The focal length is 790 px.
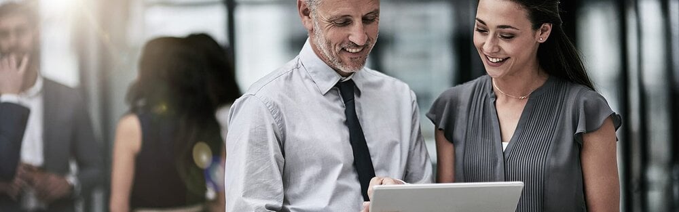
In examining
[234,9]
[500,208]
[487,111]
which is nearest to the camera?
[500,208]

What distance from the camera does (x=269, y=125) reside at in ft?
6.14

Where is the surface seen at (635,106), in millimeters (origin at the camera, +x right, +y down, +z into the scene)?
(1557, 4, 4160)

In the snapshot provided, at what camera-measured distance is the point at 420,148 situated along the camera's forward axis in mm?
2115

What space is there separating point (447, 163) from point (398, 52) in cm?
185

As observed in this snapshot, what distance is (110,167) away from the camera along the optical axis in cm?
398

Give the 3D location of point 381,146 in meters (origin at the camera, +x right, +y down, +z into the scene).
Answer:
(0.11, 0.10, 2.02)

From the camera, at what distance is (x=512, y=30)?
2027 mm

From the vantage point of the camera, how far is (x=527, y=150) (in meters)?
2.07

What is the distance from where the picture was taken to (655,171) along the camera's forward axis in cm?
416

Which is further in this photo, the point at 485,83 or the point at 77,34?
the point at 77,34

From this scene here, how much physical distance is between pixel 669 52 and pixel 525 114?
7.98 feet

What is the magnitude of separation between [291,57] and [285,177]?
216 cm

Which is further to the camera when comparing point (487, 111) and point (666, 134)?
point (666, 134)

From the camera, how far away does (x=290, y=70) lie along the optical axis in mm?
2010

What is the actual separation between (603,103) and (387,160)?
57 centimetres

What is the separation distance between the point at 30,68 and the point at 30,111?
0.22 metres

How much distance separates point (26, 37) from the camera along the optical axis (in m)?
3.98

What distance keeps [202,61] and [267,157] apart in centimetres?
223

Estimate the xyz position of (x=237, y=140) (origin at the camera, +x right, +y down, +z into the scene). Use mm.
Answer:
(-244, 83, 1894)

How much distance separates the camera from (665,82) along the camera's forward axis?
165 inches

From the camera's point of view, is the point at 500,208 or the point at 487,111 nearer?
the point at 500,208

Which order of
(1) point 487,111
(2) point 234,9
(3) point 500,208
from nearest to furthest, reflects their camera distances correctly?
(3) point 500,208, (1) point 487,111, (2) point 234,9
